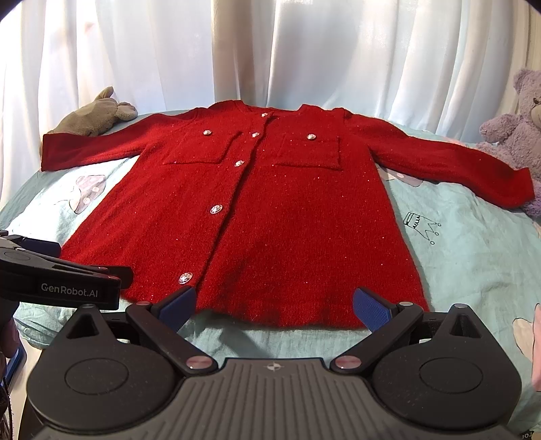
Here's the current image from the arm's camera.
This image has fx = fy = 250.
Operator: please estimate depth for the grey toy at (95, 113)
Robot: I'd say 0.548 m.
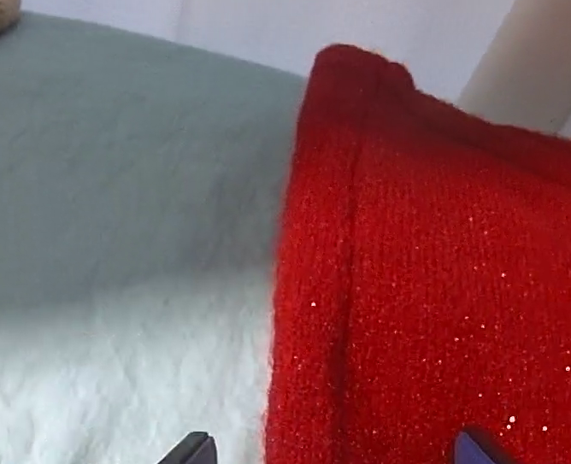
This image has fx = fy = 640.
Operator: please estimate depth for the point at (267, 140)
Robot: I'd say 0.287 m.
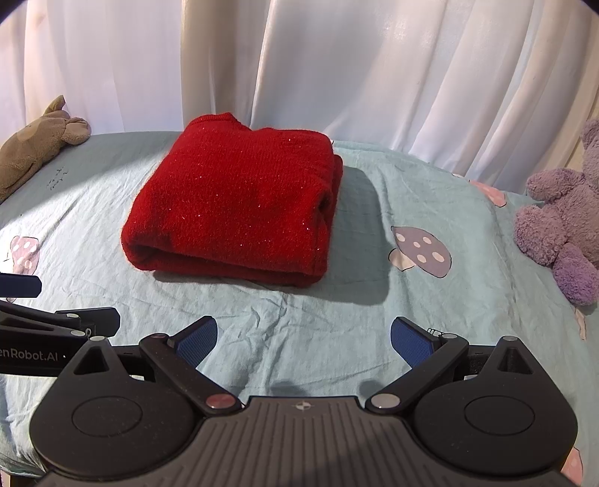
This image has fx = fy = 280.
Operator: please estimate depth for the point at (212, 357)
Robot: I'd say 0.239 m.
